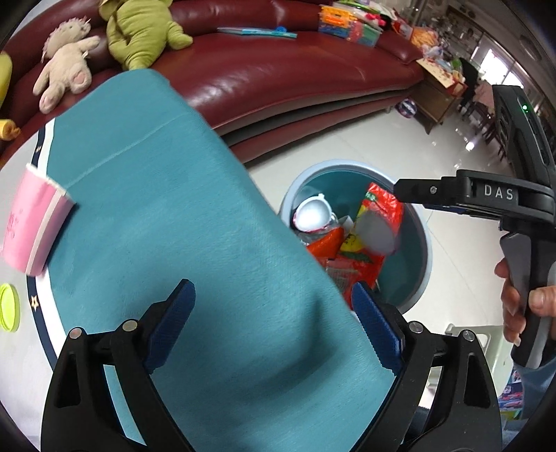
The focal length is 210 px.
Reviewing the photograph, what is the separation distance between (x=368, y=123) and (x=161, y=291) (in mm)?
1384

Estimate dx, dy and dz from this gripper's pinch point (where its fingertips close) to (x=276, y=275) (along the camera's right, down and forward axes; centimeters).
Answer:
(0.3, -0.1, 1.4)

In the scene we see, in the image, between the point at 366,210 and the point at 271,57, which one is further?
the point at 271,57

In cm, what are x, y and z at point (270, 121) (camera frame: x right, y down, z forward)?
(-0.4, -30.1, 56.4)

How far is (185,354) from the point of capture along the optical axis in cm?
11.5

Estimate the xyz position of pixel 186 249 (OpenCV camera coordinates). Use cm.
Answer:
(-6.1, 1.6, 14.5)

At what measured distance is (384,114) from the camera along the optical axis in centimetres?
122.8

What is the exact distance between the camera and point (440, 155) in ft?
3.917

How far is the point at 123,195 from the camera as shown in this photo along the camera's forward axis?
157 millimetres

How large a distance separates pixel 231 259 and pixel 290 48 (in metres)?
0.744

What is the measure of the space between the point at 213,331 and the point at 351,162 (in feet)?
0.936

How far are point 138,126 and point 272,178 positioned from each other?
641 millimetres

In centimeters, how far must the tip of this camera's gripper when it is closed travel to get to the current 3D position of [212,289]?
4.1

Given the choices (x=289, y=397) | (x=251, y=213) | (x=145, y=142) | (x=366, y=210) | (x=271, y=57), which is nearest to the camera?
(x=289, y=397)

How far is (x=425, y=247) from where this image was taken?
0.256 metres

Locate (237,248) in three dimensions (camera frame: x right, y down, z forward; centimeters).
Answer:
(-2.4, 1.5, 14.9)

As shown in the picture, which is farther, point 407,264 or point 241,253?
point 407,264

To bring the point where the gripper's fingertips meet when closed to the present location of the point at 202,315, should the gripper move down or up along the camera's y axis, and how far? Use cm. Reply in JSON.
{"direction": "down", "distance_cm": 2.4}

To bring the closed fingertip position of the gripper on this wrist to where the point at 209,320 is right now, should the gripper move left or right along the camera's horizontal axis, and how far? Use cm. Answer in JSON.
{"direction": "left", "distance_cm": 4.1}

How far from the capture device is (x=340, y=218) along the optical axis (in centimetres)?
39.8

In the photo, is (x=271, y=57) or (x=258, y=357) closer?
(x=258, y=357)

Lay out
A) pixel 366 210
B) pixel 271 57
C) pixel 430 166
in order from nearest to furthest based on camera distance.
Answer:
1. pixel 366 210
2. pixel 271 57
3. pixel 430 166

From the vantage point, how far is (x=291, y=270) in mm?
148

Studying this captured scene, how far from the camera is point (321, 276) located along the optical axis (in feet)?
0.525

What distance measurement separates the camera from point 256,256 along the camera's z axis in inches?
5.83

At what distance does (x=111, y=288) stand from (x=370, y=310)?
17.3 cm

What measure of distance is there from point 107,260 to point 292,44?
839mm
